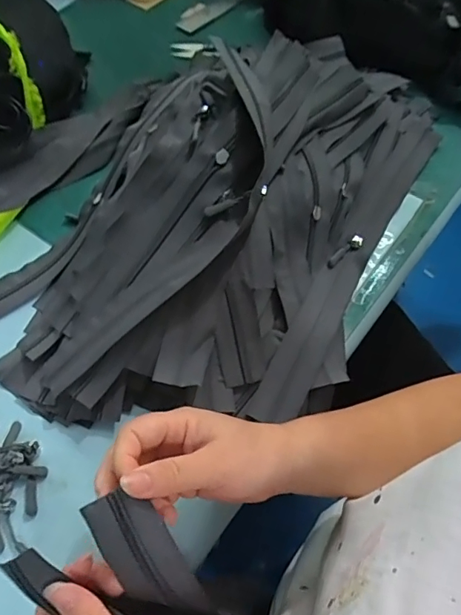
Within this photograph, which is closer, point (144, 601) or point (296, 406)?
point (144, 601)

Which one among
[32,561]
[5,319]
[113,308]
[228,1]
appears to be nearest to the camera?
[32,561]

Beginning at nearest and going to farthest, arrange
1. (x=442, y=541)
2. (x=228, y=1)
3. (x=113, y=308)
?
(x=442, y=541) < (x=113, y=308) < (x=228, y=1)

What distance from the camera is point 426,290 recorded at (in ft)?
4.430

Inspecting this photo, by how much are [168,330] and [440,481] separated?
228 millimetres

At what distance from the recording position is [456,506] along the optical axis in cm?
23.8

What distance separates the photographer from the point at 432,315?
1330 millimetres

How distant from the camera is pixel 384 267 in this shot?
1.648ft

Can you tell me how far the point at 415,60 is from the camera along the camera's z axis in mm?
652

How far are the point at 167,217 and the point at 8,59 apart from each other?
10.55 inches

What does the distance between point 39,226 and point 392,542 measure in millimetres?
444

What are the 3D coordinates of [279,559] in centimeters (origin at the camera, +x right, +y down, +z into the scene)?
(10.1, 52.0, 96.0)

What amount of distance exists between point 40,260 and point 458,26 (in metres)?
0.580

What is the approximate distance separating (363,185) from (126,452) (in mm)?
374

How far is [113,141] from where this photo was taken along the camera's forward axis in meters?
0.571

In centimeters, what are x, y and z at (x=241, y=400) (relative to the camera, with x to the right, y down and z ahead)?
(1.0, 8.1, 41.3)

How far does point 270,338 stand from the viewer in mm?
433

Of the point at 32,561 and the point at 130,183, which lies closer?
the point at 32,561

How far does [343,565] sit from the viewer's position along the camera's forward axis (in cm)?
29.3

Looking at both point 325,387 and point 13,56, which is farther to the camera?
point 13,56

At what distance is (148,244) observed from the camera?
0.414 metres

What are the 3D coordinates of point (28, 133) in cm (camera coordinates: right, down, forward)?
(-21.4, -18.1, 55.0)

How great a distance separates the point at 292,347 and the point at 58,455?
215 millimetres
